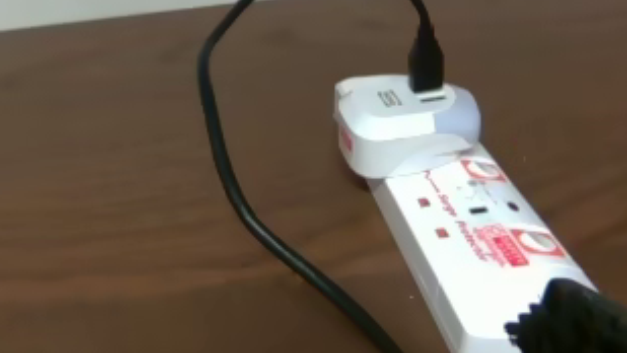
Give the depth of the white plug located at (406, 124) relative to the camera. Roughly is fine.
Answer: roughly 0.35 meters
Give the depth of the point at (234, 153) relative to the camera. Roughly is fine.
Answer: roughly 0.42 meters
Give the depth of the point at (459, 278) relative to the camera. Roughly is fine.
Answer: roughly 0.30 meters
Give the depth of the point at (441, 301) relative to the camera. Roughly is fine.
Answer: roughly 0.31 meters
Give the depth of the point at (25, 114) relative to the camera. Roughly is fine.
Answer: roughly 0.46 meters
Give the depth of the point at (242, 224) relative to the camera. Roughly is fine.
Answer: roughly 0.36 meters
